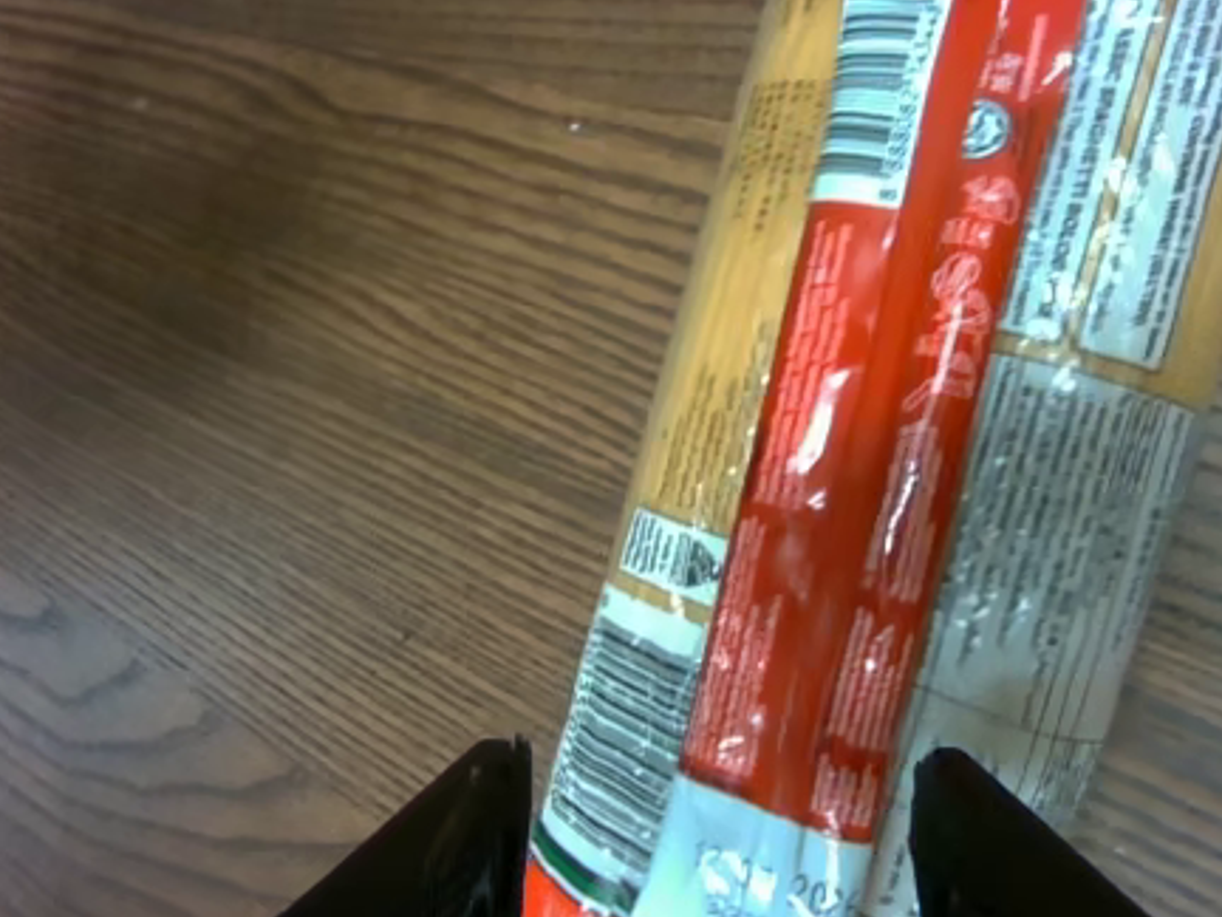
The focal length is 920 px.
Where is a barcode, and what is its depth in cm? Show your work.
Pixel: (895, 15)
Edges: (835, 86), (922, 100)
Span in pixels = √((922 − 835)² + (100 − 86)²) = 88 px
Physical span ≈ 1.3 cm
Distance = focal length × physical span ÷ span in pixels = 920 × 1.3 ÷ 88 = 13.6 cm
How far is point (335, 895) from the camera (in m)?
0.062
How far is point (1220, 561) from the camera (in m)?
0.142
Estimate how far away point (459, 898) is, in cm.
7.3
